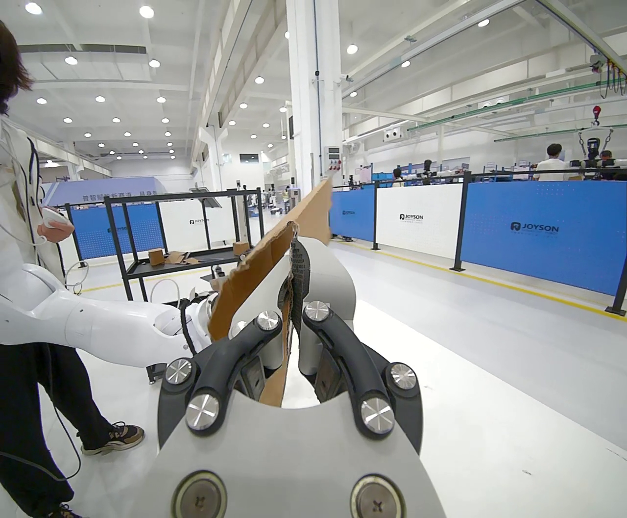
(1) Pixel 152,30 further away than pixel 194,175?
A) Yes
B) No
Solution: B)
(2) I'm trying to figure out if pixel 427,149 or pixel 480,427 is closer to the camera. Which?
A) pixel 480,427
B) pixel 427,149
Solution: A)
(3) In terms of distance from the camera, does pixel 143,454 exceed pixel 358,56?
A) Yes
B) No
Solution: B)
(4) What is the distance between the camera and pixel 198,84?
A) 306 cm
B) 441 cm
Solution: B)
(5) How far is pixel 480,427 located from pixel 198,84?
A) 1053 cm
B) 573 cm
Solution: B)
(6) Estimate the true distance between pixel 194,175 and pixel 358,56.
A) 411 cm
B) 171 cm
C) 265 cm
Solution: A)
